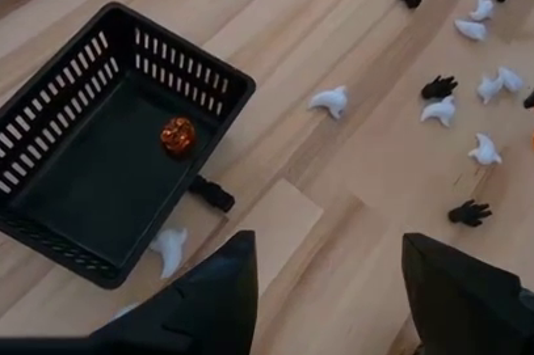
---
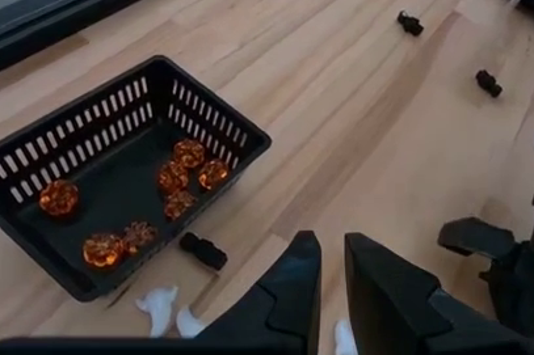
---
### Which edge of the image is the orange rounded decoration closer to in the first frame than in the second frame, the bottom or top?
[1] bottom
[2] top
2

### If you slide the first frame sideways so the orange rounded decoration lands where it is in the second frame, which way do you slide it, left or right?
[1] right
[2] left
2

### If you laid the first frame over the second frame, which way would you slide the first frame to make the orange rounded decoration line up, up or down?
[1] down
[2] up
1

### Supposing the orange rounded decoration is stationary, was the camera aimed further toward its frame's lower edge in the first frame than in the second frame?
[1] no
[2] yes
2

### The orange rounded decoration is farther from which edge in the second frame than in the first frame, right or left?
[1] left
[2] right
2

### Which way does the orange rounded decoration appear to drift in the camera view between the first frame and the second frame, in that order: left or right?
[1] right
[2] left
2

